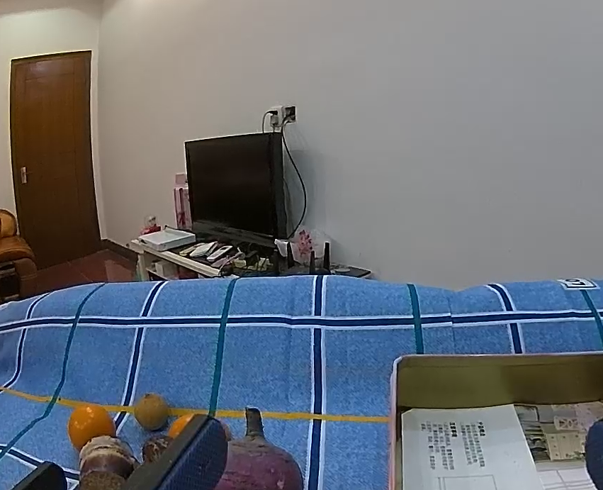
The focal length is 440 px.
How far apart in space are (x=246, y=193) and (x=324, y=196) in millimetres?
370

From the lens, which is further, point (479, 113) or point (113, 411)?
point (479, 113)

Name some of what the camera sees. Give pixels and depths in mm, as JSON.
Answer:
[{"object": "open pink tin", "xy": [570, 466], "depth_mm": 198}, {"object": "turnip", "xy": [256, 480], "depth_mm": 185}]

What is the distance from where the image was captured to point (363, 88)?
155.0 cm

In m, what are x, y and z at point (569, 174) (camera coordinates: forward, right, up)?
(1.052, 0.739, 0.222)

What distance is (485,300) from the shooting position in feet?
1.07

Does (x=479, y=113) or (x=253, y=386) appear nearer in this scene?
(x=253, y=386)

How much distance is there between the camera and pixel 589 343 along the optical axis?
282 mm

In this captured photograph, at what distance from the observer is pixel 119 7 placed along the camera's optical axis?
10.932 feet

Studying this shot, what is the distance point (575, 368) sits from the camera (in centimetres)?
24.6

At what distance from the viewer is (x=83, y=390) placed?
12.82 inches

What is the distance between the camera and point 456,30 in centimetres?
123.0

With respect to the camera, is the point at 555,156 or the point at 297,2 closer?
the point at 555,156

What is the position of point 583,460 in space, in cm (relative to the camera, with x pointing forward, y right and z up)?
(20.0, 16.7, -13.1)

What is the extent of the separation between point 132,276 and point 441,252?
274.6cm

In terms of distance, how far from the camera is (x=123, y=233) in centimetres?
375.7

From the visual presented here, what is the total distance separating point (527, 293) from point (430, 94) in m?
1.18

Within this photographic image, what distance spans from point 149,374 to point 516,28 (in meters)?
1.30
